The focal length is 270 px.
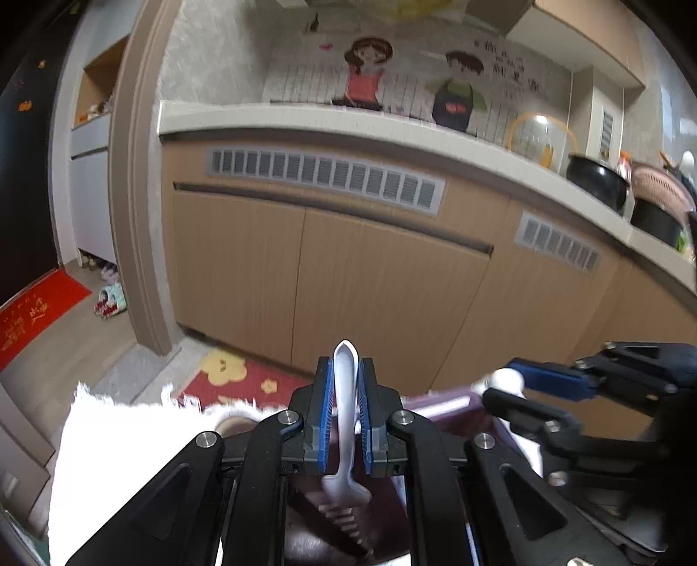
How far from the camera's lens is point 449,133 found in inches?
16.94

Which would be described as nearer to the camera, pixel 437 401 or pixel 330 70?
pixel 437 401

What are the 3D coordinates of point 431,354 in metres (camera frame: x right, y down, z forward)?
(0.234, 0.161, 0.714)

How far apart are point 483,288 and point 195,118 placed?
2.800ft

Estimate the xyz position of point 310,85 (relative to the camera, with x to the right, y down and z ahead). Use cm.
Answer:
(-16.0, -92.6, 90.3)

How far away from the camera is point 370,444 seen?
7.0 cm

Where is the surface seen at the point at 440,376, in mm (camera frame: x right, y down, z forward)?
(277, 240, 745)

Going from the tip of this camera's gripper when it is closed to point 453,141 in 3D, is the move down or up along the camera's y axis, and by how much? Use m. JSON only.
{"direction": "up", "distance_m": 0.340}

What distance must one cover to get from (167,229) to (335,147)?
0.599 meters

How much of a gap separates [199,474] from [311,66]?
4.386 feet

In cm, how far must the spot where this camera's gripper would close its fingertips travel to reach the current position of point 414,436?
6.6

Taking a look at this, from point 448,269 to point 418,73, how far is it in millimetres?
879

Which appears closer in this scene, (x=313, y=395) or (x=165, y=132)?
(x=313, y=395)

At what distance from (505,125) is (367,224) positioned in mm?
854

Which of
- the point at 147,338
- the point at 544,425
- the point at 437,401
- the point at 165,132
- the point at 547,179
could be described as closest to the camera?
the point at 544,425

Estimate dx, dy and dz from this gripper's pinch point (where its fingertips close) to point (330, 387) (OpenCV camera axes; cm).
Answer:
(-0.6, -0.1, -3.4)

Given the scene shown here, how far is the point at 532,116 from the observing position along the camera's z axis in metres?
0.736

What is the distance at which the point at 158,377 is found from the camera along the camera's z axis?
767mm

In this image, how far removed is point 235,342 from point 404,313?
1.922 feet

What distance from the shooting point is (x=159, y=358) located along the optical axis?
0.836 metres

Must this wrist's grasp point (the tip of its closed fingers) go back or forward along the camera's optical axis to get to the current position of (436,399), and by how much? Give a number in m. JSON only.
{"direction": "forward", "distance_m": 0.044}

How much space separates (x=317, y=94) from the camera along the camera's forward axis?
921 millimetres

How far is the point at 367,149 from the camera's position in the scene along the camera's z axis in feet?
1.660

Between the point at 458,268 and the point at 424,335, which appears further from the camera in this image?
the point at 424,335

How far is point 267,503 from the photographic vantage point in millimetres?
44

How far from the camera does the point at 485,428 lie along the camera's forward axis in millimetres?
166

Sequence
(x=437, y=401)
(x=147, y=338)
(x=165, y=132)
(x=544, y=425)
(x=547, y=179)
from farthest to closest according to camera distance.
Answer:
1. (x=147, y=338)
2. (x=165, y=132)
3. (x=547, y=179)
4. (x=437, y=401)
5. (x=544, y=425)
